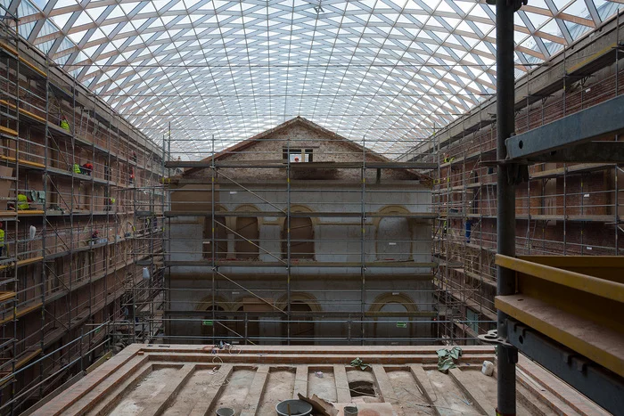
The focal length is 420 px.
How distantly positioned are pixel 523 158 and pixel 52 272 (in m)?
18.3

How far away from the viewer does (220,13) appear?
2697 cm

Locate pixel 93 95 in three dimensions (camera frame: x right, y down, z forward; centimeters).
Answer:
(-1062, -545, 2047)

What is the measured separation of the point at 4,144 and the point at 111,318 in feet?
49.4

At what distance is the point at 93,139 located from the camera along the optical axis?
2180 centimetres

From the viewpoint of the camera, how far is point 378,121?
47.2 meters

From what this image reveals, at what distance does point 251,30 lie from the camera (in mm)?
30469

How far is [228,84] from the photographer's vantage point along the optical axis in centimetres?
3956

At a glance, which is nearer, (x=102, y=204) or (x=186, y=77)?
(x=102, y=204)

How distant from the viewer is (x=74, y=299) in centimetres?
2036

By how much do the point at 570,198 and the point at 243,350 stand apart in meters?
14.0

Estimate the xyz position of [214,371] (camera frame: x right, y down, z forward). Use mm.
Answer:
(-2211, 3716, 9555)

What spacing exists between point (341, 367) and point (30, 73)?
15.5 meters

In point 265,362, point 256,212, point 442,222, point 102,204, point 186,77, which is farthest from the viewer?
point 186,77

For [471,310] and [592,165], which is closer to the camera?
[592,165]

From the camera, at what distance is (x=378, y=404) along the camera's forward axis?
23.6 feet

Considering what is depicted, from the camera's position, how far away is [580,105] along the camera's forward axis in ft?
50.6

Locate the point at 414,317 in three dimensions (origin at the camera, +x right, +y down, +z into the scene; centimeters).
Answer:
(438, 466, 1794)

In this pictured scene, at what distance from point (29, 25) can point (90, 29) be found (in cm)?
438

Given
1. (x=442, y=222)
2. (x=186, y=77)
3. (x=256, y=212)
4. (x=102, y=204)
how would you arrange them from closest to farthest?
(x=256, y=212)
(x=442, y=222)
(x=102, y=204)
(x=186, y=77)

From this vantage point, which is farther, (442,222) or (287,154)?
(442,222)

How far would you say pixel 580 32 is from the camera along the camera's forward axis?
1764cm

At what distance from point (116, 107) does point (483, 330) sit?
27.8m
